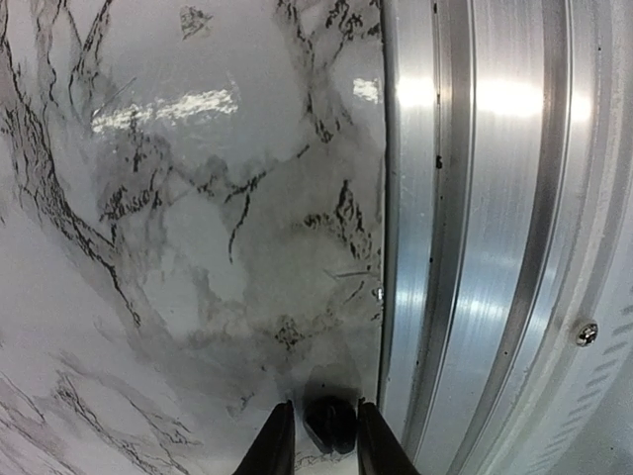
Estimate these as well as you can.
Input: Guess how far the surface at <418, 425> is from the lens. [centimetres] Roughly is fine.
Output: 11
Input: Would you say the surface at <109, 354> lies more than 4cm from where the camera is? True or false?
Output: true
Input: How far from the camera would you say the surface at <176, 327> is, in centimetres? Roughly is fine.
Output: 8
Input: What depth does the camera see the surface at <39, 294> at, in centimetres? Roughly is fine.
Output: 8
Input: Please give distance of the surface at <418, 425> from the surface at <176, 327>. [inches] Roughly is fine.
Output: 4
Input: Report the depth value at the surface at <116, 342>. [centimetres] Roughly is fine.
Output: 8
